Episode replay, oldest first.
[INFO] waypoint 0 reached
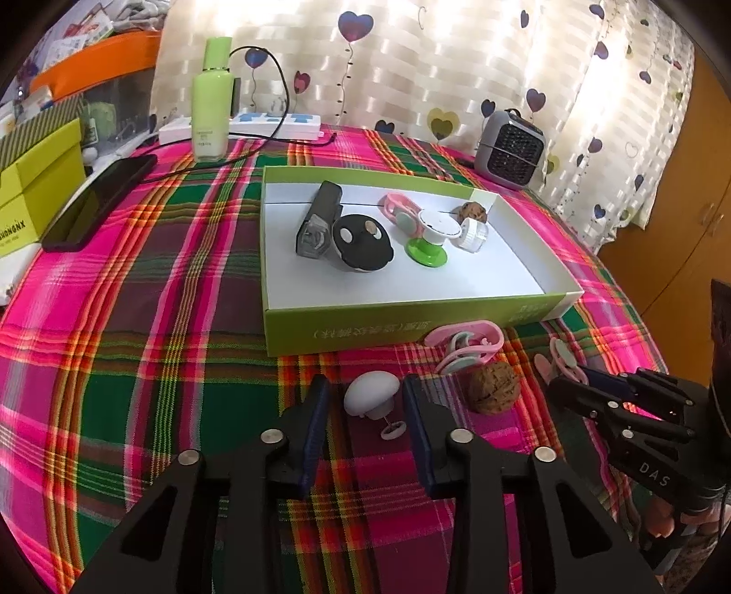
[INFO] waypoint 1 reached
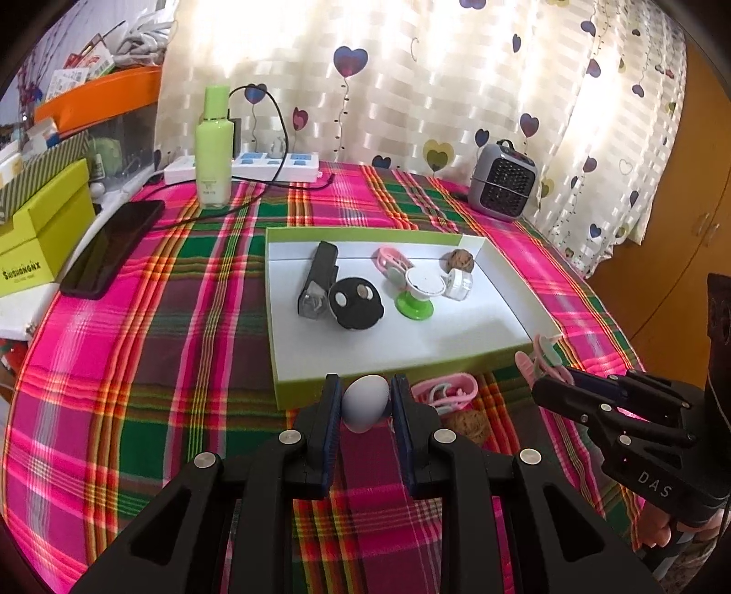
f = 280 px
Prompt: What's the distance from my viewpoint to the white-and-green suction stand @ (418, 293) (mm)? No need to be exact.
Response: Depth: 214 millimeters.

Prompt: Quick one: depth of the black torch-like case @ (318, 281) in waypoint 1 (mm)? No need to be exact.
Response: Estimated at 201 millimeters.

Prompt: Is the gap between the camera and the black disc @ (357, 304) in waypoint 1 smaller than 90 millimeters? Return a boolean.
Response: False

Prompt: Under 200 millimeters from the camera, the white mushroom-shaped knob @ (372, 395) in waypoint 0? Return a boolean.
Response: True

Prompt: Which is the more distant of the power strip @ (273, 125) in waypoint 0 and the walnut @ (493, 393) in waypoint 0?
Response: The power strip is farther.

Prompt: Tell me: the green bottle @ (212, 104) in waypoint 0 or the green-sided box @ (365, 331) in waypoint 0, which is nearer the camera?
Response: The green-sided box is nearer the lens.

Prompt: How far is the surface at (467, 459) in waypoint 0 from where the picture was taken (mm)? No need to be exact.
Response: Close to 65 millimeters.

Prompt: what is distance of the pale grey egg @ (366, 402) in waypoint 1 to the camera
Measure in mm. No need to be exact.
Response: Close to 103 millimeters.

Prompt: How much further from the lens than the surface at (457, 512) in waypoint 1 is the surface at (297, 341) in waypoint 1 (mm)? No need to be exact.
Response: 145 millimeters.

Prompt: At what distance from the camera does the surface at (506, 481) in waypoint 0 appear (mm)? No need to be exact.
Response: Around 59 millimeters.

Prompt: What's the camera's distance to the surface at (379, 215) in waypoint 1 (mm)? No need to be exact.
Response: The camera is 355 millimeters from the surface at (379, 215) in waypoint 1.

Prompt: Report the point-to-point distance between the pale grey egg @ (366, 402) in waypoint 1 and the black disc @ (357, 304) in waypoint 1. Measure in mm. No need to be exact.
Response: About 110 millimeters.

